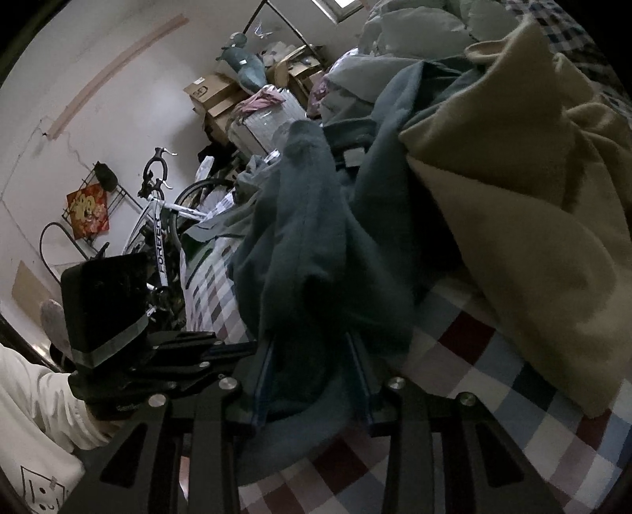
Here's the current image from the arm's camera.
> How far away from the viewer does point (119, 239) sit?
1663mm
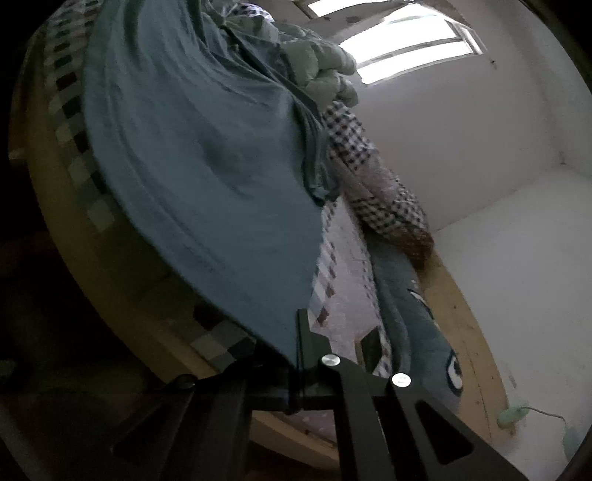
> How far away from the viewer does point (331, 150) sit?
937mm
